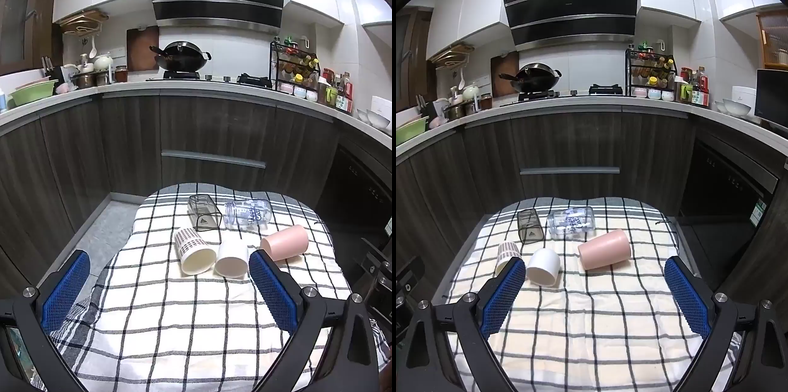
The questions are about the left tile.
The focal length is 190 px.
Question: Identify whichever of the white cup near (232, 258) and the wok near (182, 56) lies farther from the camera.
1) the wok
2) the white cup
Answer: 1) the wok

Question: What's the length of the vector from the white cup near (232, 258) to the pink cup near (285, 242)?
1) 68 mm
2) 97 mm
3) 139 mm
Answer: 3) 139 mm

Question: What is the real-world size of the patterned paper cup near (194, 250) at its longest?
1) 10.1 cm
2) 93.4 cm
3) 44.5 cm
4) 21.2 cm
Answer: 1) 10.1 cm

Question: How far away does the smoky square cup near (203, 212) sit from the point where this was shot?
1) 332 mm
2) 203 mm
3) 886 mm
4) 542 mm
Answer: 4) 542 mm

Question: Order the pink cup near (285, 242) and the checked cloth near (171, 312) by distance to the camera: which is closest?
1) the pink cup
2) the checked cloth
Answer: 2) the checked cloth

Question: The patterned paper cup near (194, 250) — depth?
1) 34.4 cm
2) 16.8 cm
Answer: 1) 34.4 cm

